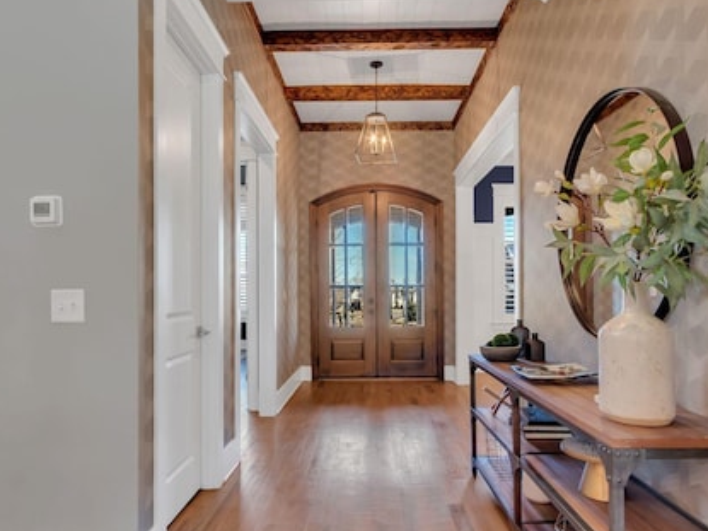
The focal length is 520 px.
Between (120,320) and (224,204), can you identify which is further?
(224,204)

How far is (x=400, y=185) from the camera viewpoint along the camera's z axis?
6492 mm

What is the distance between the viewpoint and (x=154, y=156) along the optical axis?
221 centimetres

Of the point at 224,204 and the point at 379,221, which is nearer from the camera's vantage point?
the point at 224,204

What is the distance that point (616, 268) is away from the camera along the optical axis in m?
1.53

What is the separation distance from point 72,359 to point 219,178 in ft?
4.53

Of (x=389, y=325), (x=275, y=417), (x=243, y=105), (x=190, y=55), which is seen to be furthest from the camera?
(x=389, y=325)

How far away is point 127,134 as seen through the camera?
80.9 inches

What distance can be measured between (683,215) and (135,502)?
2116mm

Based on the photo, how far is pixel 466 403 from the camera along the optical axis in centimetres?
512

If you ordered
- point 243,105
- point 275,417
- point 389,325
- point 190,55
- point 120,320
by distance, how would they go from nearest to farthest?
point 120,320 → point 190,55 → point 243,105 → point 275,417 → point 389,325

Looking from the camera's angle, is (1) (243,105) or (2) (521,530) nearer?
(2) (521,530)

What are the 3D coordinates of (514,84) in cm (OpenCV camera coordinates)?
(115, -129, 379)

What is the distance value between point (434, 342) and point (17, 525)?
16.4ft

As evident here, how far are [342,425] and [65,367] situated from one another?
2679 mm

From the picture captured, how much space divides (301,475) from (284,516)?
582 millimetres

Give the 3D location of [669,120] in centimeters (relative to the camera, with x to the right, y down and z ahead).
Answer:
(110, -50, 182)

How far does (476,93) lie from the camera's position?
16.9 feet

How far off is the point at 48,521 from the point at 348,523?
1285 millimetres

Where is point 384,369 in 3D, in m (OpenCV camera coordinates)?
(0.38, 1.30, 6.44)

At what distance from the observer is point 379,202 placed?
21.3ft

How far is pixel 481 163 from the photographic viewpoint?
526 centimetres

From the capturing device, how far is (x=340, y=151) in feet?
21.3
